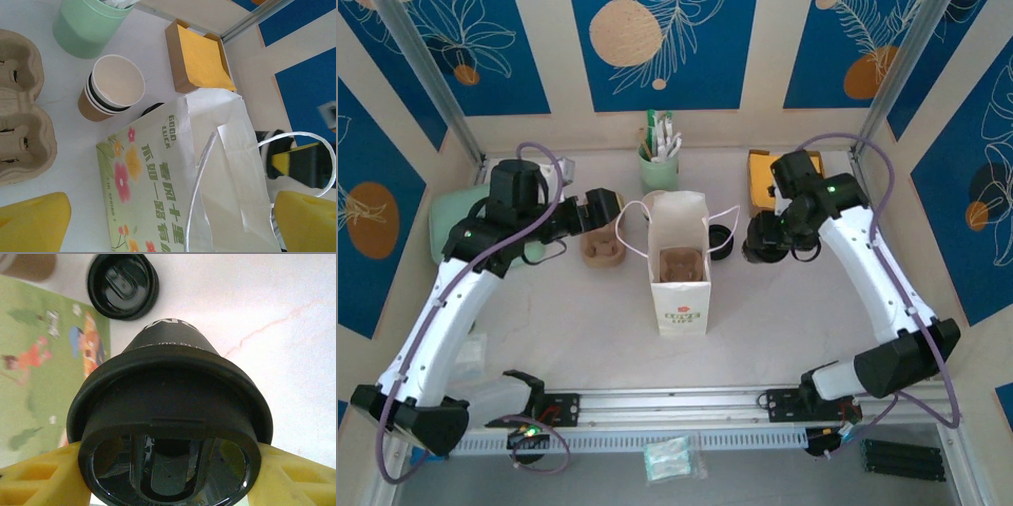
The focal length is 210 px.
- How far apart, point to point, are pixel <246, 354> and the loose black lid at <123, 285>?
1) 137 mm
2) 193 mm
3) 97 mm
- 2
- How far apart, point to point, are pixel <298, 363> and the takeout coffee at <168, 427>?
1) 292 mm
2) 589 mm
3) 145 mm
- 1
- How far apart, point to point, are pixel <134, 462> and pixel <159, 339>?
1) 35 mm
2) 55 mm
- 2
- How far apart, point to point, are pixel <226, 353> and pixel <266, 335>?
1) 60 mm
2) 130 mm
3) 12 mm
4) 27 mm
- 1
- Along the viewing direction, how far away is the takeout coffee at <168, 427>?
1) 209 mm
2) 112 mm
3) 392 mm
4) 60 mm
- 4
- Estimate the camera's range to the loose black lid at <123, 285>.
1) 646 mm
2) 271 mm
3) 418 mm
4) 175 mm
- 2
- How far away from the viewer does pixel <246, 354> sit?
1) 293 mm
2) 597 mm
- 1
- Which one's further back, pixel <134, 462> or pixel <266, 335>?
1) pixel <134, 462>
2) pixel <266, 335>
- 2
